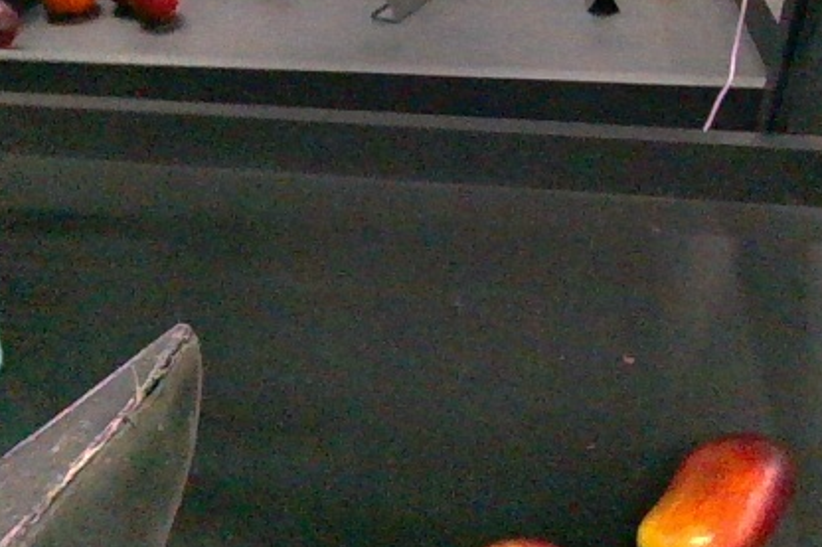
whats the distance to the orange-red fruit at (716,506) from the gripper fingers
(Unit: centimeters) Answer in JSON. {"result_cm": 42.0}
